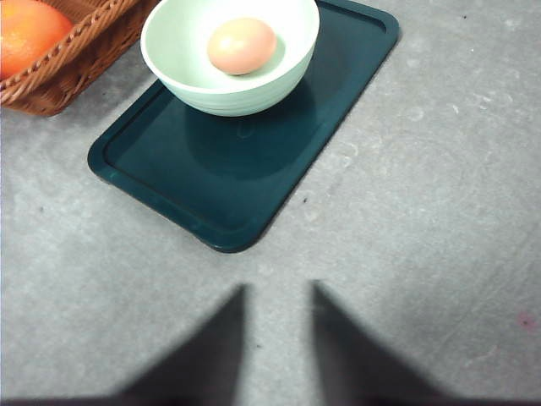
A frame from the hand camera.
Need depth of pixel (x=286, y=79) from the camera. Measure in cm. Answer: 26.9cm
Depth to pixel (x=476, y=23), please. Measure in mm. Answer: 352mm
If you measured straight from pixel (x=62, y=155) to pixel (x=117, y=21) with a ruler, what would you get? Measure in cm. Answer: 12.7cm
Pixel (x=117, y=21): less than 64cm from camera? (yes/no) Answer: yes
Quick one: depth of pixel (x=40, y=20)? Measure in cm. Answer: 31.0cm
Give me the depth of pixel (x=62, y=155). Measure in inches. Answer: 12.8in
